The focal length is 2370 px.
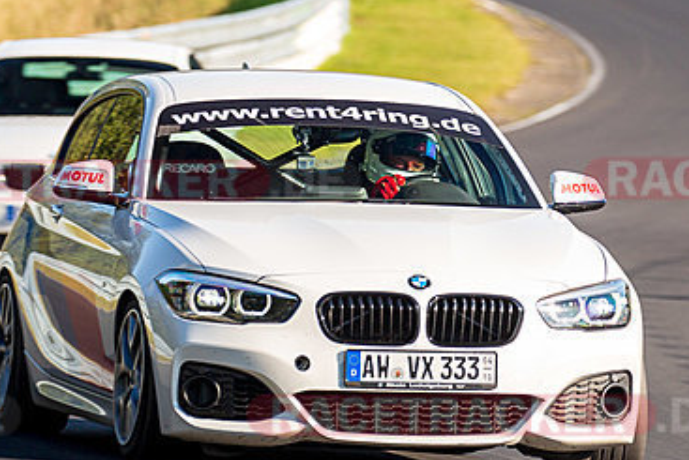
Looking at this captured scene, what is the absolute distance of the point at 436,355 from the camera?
27.0 ft

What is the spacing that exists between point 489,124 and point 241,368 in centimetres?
210

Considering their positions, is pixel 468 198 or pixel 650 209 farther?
pixel 650 209

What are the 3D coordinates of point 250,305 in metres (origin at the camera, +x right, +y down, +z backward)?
(-0.33, 0.26, -8.28)

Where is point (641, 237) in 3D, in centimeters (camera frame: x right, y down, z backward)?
(245, 6, -1944)

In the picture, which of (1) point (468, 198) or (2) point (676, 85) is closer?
(1) point (468, 198)

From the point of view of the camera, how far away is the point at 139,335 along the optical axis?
28.3 ft

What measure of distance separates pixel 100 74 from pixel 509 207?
25.9 ft

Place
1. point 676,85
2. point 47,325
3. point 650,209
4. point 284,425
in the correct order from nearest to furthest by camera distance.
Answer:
point 284,425 < point 47,325 < point 650,209 < point 676,85

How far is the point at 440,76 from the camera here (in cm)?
2881

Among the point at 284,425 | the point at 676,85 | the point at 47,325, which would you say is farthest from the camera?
the point at 676,85

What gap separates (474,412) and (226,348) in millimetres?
900

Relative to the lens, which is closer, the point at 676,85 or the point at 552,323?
the point at 552,323

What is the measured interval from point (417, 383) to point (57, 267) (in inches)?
83.2

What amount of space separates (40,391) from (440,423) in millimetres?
2163

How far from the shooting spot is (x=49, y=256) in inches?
389

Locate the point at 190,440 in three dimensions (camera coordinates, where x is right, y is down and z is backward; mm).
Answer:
(-543, 743, -8416)

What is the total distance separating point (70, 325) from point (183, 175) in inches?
29.4

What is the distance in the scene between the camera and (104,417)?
9175 millimetres

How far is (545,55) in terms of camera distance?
3032 cm

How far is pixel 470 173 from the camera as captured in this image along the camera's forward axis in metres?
9.70

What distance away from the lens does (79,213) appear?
9.71 m

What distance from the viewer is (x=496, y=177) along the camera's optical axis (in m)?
9.65
